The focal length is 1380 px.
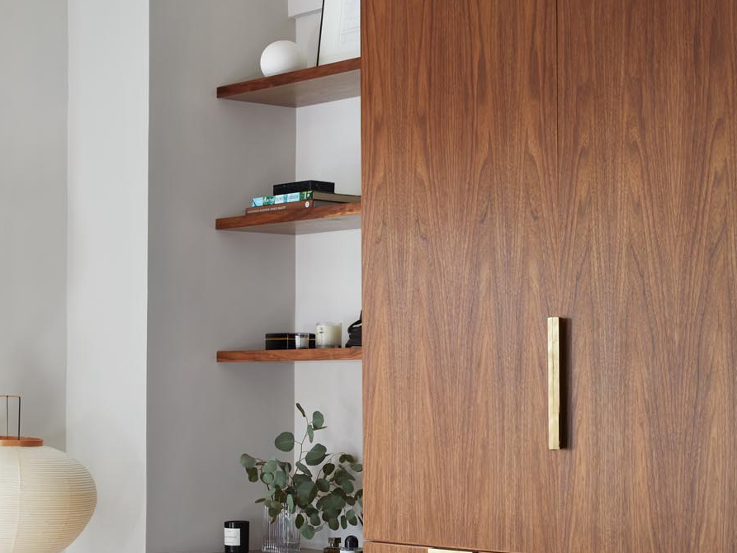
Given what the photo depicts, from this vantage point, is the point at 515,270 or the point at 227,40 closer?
the point at 515,270

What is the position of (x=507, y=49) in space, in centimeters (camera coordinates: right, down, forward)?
(33, -53, 326)

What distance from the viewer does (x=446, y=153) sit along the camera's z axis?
3375mm

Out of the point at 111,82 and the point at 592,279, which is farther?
the point at 111,82

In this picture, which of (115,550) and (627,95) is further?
(115,550)

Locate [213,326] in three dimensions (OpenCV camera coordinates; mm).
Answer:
(-499, 162, 4468)

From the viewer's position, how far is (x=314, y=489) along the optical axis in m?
4.10

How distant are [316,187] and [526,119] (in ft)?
3.86

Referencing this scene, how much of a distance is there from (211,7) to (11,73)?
716 mm

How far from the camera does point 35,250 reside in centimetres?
467

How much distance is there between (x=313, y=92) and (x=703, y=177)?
69.9 inches

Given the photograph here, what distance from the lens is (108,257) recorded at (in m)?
4.52

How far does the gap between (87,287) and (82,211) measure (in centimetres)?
26

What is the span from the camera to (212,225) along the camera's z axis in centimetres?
447

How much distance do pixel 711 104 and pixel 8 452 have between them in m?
2.24

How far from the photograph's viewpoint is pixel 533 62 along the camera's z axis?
3.20 meters

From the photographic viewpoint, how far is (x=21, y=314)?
15.2 feet

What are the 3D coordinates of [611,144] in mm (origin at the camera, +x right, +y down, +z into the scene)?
(534, -287, 3042)

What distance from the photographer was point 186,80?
4468 mm

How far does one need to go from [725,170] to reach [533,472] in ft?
2.65

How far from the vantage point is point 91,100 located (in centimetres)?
467
